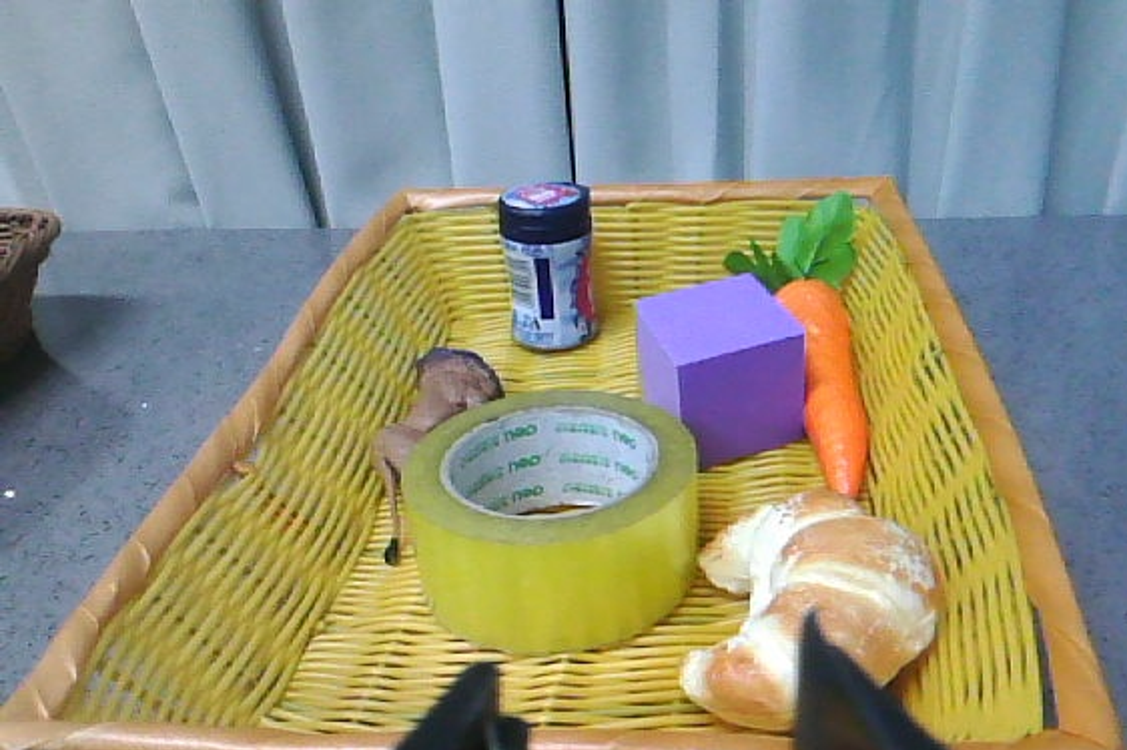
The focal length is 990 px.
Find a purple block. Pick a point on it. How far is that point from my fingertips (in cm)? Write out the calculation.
Where the fingertips would meet: at (660, 729), depth ≈ 11.7 cm
Purple block: at (722, 365), depth ≈ 42.0 cm
Forward = object depth − fingertip depth = 42.0 − 11.7 = 30.3 cm
Right of the fingertips ≈ 3.4 cm
Down from the fingertips ≈ -7.1 cm
Total distance = √(forward² + right² + down²) = √(30.3² + 3.4² + (-7.1)²) = 31.3 cm
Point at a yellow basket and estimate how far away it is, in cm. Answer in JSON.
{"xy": [223, 544], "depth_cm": 35.1}
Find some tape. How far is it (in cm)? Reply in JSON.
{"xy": [556, 522], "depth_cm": 33.9}
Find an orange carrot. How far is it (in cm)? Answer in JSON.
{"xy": [823, 373], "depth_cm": 45.1}
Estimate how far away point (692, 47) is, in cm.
65.4
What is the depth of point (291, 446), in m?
0.41
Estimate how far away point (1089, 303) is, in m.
0.59
